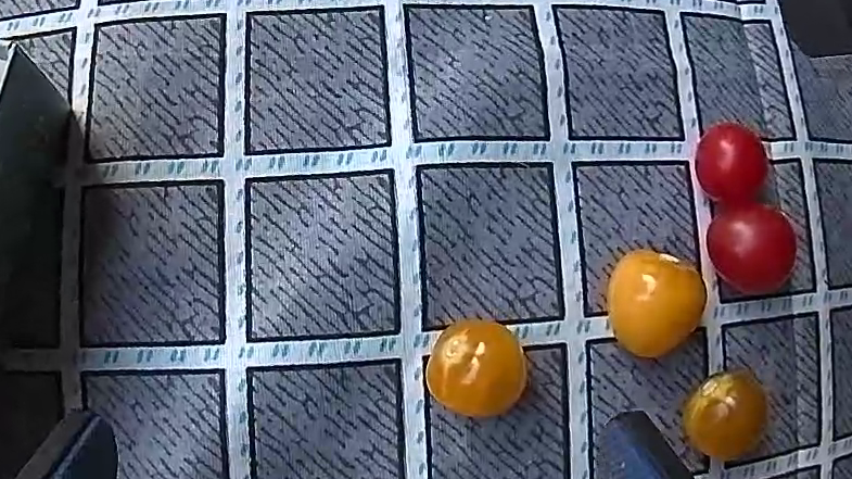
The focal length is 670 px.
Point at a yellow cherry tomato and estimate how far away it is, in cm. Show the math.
Location: (478, 370)
Edges: (426, 368), (525, 368)
Apparent size = 525 - 426 = 99 px
Actual size: about 2.1 cm
Distance = focal length * actual size / apparent size = 670 * 2.1 / 99 = 14.2 cm
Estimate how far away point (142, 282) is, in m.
0.148
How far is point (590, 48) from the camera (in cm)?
16.2
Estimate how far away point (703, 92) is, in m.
0.163
